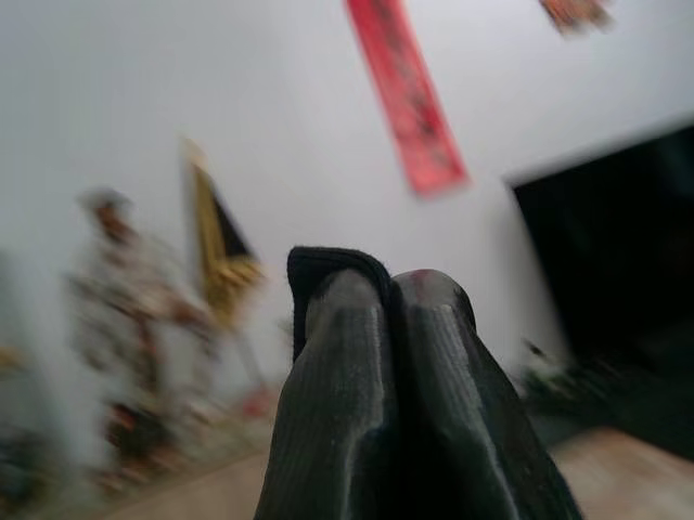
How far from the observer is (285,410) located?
2.59 inches

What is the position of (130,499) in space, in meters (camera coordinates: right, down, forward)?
(-0.412, 0.446, 0.821)

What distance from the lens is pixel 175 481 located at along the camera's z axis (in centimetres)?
82.9

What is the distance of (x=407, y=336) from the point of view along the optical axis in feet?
0.234

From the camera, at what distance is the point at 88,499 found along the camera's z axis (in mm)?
855

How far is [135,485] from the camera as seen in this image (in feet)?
2.767

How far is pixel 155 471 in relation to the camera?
33.76 inches

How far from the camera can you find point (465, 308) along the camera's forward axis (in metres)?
0.080

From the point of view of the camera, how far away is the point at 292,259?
0.104m

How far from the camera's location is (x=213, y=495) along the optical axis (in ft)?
2.734
